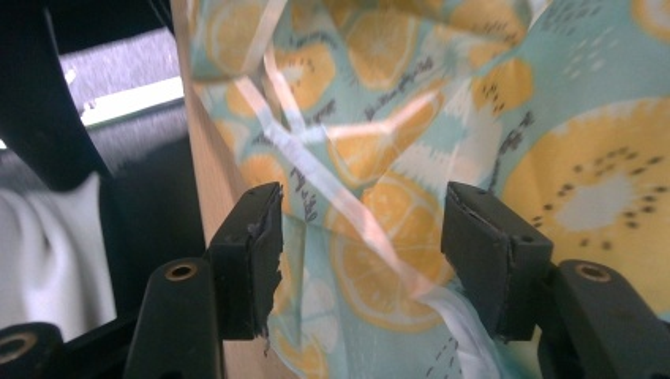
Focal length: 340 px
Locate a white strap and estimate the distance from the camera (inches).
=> (x=348, y=206), 5.0 inches
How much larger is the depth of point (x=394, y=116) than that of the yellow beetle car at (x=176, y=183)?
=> Not found.
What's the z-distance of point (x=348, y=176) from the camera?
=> 5.4 inches.
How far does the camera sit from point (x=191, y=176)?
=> 11.0 inches.
